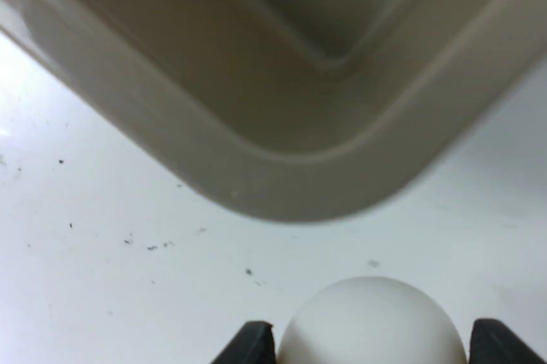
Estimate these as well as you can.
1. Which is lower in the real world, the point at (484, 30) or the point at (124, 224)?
point at (124, 224)
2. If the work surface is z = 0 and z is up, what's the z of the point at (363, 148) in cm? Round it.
9
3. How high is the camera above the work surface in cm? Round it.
21
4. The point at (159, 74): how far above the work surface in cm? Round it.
9
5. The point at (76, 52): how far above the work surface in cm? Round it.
9
